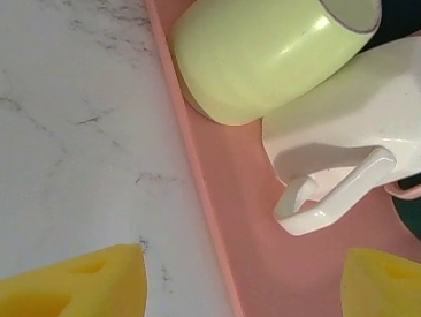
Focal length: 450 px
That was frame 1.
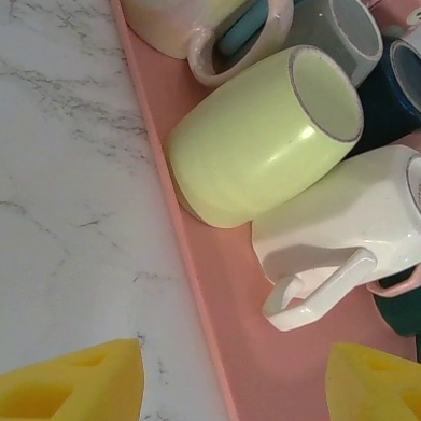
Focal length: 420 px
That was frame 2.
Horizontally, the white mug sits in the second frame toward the right.
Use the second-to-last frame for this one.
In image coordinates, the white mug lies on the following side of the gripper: right.
